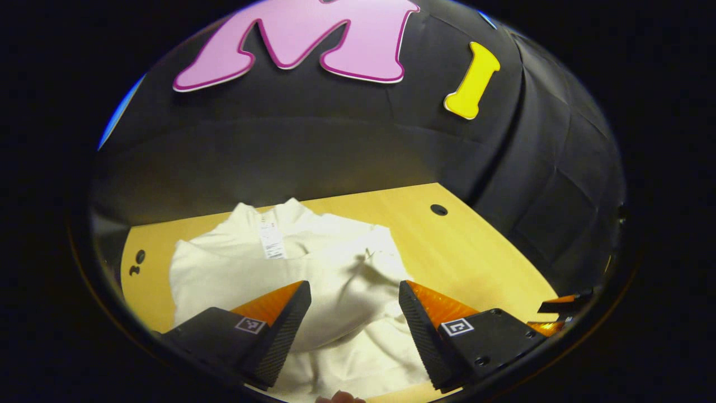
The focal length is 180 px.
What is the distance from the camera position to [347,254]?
0.306 metres

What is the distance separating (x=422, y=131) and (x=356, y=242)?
30.5 cm

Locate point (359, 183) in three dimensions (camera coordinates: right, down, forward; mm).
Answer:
(4, -61, 437)

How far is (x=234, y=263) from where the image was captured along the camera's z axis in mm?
254

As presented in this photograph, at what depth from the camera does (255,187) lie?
1.052 feet

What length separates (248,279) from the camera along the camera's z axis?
239mm

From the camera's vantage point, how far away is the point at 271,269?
0.262 m

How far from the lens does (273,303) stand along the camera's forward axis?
9.2cm

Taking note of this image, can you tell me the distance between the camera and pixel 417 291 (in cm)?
11.6

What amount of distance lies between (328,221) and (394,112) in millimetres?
274

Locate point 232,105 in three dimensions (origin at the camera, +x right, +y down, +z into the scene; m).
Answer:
(-0.176, -0.159, 0.165)

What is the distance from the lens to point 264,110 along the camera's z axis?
198mm

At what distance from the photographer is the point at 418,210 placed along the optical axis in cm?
44.5

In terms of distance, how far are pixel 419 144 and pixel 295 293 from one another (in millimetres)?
409

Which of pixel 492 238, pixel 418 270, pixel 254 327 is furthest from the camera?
pixel 492 238

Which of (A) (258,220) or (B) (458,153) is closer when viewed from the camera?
(A) (258,220)

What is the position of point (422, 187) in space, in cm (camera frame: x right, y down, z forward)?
(20.6, -6.7, 54.3)

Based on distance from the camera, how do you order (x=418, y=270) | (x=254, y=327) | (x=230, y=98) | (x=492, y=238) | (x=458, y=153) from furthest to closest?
(x=458, y=153)
(x=492, y=238)
(x=418, y=270)
(x=230, y=98)
(x=254, y=327)

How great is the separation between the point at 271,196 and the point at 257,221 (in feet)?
0.231

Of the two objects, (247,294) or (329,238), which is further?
(329,238)

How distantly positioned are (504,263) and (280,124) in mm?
533

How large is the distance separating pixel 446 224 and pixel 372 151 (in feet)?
0.867

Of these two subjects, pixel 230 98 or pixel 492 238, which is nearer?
pixel 230 98
